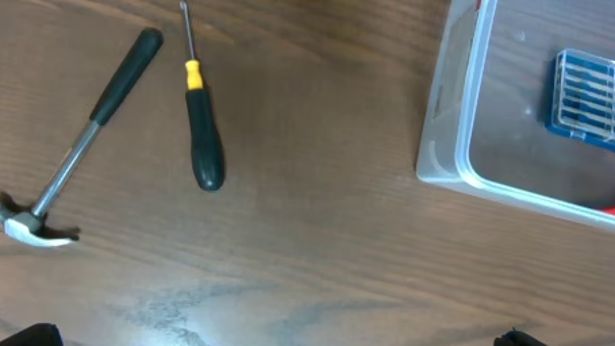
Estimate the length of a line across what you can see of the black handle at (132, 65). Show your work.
Actual size ≈ 8.3 cm
Endpoints: (97, 122), (156, 30)
Size in the image = √((156 - 97)² + (122 - 30)²) = 109 px
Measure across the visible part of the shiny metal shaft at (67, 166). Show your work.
Actual size ≈ 8.2 cm
Endpoints: (35, 216), (96, 123)
Size in the image = √((96 - 35)² + (216 - 123)²) = 111 px
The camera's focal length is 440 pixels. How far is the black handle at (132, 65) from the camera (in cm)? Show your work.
Depth = focal length · actual size / size in the image = 440 · 8.3 / 109 = 33.5 cm
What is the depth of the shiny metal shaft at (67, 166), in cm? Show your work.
Depth = focal length · actual size / size in the image = 440 · 8.2 / 111 = 32.5 cm
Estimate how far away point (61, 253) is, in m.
0.326
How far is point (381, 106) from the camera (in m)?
0.355
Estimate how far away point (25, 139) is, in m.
0.327
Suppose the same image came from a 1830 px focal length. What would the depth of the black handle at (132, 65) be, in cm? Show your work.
Depth = focal length · actual size / size in the image = 1830 · 8.3 / 109 = 139.3 cm
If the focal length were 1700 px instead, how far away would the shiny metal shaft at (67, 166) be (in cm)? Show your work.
Depth = focal length · actual size / size in the image = 1700 · 8.2 / 111 = 125.6 cm
